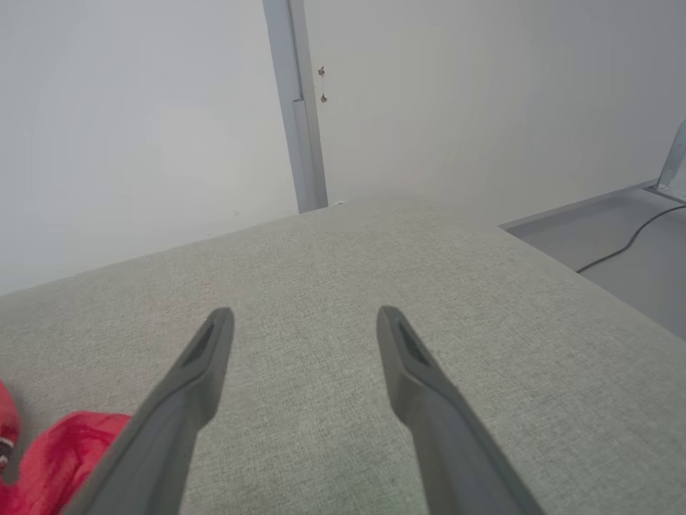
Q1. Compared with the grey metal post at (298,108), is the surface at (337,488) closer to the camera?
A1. Yep

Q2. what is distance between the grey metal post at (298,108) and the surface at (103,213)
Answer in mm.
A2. My estimate is 315 mm.

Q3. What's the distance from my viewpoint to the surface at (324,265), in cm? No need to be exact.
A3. I'd say 30 cm.

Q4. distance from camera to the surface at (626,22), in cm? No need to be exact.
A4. The surface at (626,22) sits about 71 cm away.

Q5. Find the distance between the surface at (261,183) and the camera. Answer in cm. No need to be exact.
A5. About 50 cm.

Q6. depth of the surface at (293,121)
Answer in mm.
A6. Estimated at 532 mm.

